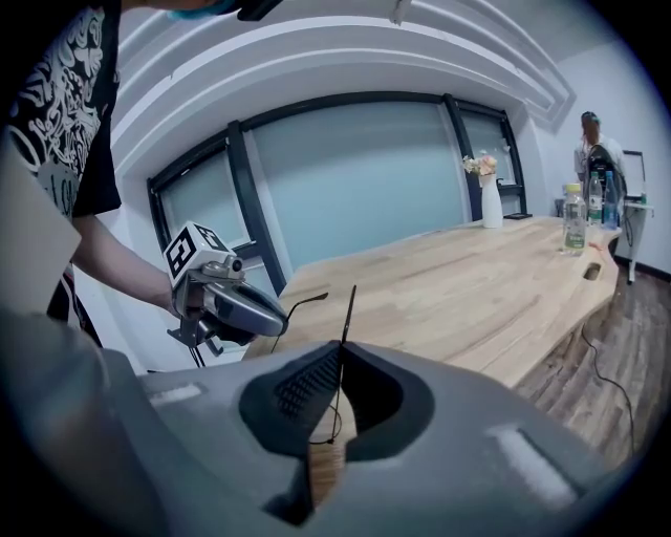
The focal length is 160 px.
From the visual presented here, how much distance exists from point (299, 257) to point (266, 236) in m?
0.28

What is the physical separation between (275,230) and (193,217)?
733mm

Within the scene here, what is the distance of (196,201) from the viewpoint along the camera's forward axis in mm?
956

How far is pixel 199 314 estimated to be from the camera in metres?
0.17

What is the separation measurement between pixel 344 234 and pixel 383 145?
28.60 inches

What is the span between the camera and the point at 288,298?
0.44 metres

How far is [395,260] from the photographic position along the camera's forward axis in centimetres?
50.9

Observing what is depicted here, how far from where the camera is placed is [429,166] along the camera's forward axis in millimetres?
1024

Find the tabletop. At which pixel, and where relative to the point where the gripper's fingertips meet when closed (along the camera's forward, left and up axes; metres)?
(472,284), offset (0.146, -0.268, 0.014)

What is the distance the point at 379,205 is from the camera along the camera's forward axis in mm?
1083

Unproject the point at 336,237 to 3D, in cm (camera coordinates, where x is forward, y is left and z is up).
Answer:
(112.3, 1.4, 19.5)

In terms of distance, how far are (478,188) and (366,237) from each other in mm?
1042

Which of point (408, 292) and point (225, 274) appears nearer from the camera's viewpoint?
point (225, 274)

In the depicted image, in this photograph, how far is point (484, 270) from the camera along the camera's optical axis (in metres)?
0.28

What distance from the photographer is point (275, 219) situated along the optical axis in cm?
105.8

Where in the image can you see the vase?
(492, 202)

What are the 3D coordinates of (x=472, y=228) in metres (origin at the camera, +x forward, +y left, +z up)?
(0.632, -0.661, 0.180)

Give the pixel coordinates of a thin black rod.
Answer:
(350, 310)

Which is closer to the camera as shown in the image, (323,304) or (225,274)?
(225,274)

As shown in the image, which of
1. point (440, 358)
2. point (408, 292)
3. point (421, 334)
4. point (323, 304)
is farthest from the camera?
point (323, 304)
